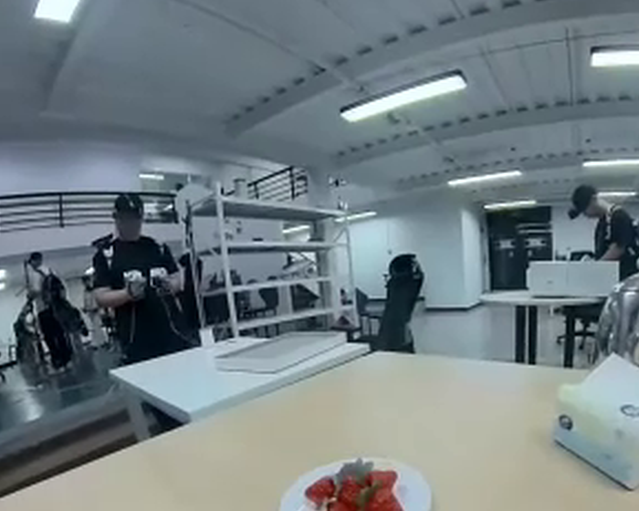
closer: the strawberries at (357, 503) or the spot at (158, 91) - The strawberries at (357, 503)
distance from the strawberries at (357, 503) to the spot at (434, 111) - 167 inches
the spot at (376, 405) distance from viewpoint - 21 inches
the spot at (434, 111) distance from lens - 150 inches
